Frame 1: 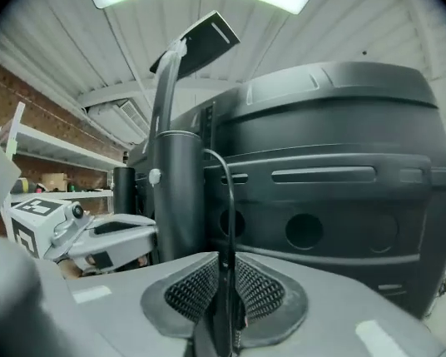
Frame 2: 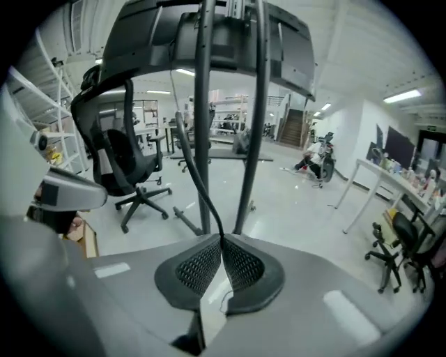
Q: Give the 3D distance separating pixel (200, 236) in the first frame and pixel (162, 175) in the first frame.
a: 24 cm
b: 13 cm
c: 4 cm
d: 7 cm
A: d
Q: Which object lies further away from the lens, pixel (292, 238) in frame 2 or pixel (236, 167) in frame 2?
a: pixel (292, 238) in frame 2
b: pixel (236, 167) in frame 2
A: b
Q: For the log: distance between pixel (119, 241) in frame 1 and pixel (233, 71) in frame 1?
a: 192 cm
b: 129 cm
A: a
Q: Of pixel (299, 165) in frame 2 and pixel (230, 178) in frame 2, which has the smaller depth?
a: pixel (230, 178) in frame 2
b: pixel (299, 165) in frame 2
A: a
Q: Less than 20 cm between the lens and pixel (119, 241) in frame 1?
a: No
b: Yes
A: b
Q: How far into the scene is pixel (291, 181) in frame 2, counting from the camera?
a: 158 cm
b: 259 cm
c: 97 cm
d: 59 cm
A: a
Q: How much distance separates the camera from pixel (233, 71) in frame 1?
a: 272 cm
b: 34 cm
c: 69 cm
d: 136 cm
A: d
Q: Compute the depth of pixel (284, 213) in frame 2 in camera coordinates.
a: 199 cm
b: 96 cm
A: b
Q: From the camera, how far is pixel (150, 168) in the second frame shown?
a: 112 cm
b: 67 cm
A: b
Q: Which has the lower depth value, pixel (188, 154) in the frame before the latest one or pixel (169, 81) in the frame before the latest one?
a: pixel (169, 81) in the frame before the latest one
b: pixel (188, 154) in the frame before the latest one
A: b
